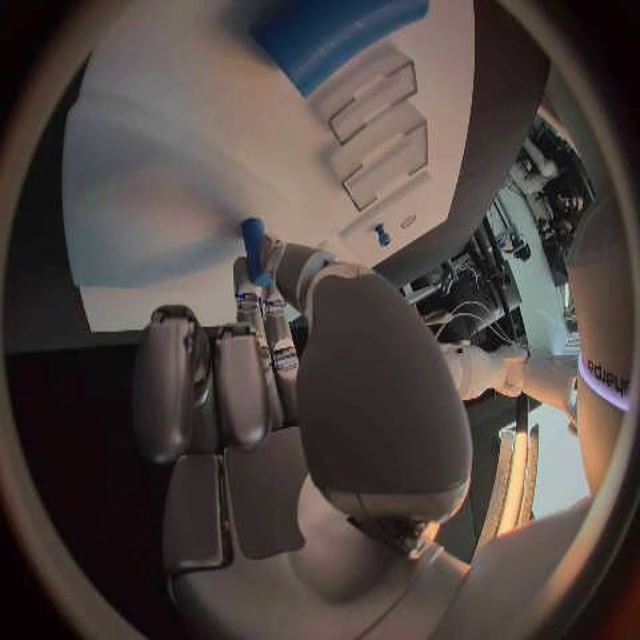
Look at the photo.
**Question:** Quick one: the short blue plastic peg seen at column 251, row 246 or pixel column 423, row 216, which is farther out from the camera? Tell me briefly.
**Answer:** It's pixel column 423, row 216.

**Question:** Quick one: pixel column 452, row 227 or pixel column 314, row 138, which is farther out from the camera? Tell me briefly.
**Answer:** It's pixel column 452, row 227.

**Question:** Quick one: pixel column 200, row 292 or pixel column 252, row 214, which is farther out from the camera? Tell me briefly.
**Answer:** It's pixel column 200, row 292.

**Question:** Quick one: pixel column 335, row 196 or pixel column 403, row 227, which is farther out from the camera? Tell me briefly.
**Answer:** It's pixel column 403, row 227.

